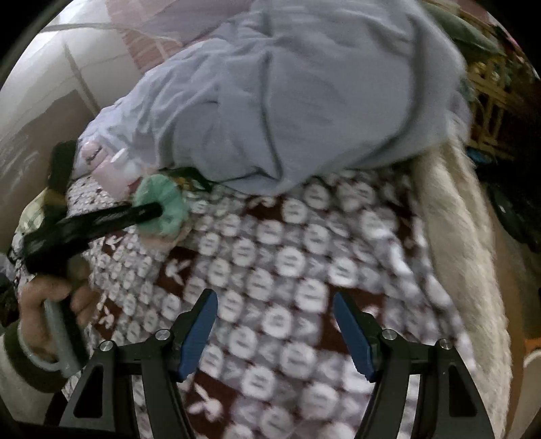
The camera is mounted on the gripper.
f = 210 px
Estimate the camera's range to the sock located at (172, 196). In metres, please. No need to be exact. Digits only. 0.22
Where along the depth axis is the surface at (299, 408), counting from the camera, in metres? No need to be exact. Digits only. 0.11
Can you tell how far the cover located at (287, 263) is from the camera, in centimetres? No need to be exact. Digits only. 19
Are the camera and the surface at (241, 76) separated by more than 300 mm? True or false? False.
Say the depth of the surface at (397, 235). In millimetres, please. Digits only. 154
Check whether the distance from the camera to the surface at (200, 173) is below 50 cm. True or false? True.
